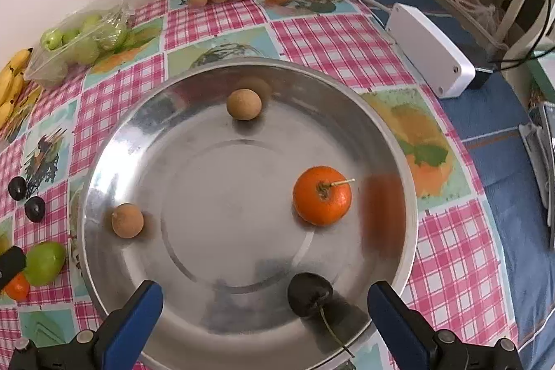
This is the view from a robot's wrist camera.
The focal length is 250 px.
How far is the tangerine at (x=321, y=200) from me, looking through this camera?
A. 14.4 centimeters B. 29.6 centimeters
A. 14.4 centimeters
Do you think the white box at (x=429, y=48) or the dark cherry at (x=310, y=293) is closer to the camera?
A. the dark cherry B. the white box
A. the dark cherry
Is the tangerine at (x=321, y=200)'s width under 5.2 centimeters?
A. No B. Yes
B. Yes
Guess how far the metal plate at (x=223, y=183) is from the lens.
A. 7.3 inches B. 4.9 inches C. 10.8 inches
A. 7.3 inches
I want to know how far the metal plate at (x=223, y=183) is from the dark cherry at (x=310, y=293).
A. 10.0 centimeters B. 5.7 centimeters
A. 10.0 centimeters
